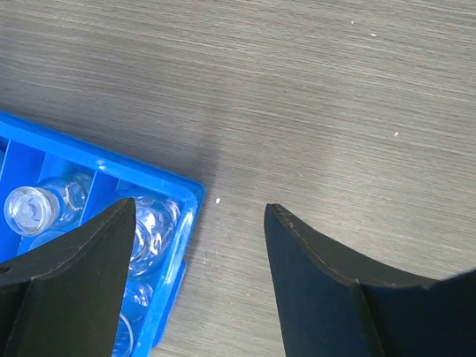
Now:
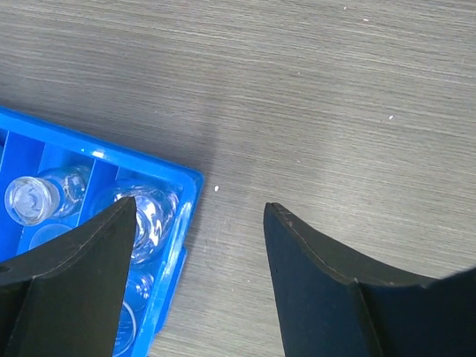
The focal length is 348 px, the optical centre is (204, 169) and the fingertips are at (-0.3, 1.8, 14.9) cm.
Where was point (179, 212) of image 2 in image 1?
[180, 225]
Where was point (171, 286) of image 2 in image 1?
[170, 299]
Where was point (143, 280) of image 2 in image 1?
[142, 290]
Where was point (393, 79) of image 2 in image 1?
[399, 95]
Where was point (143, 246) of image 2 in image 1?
[143, 258]
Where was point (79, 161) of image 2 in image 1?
[79, 170]
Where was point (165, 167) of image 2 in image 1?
[167, 180]
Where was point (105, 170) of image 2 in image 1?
[106, 181]
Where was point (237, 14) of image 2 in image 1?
[243, 26]
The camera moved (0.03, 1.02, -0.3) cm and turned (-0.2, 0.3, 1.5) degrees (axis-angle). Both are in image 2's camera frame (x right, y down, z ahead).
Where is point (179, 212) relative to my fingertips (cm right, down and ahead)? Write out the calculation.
Same point in image 1: (180, 225)
Lens distortion: small, but the parallax is too slight for a reliable depth
Depth by eye ~ 25.9 cm
Right of the camera = (x - centre x) * depth / focal length = (179 - 204) * 25.9 / 348 = -1.9 cm
Down from the camera = (y - centre y) * depth / focal length = (212 - 169) * 25.9 / 348 = 3.2 cm
Offset = (right, down, depth) - fingertips = (-1.9, 3.2, 25.9) - (-0.3, 1.8, 14.9) = (-1.6, 1.4, 11.0) cm
Between the fingers? no
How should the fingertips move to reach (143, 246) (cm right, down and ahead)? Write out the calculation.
Same point in image 1: (143, 258)
Lens distortion: small, but the parallax is too slight for a reliable depth
Depth by eye ~ 28.7 cm
Right of the camera = (x - centre x) * depth / focal length = (143 - 204) * 28.7 / 348 = -5.0 cm
Down from the camera = (y - centre y) * depth / focal length = (246 - 169) * 28.7 / 348 = 6.4 cm
Offset = (right, down, depth) - fingertips = (-5.0, 6.4, 28.7) - (-0.3, 1.8, 14.9) = (-4.7, 4.6, 13.8) cm
Between the fingers? no
